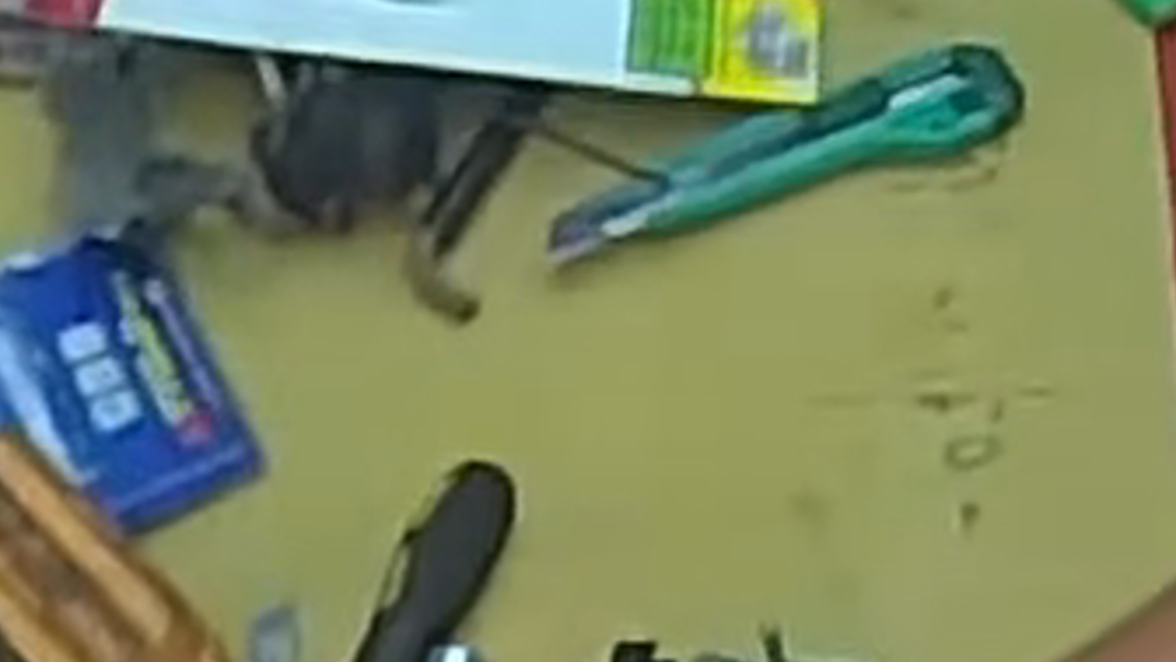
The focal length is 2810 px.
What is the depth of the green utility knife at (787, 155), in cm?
96.8
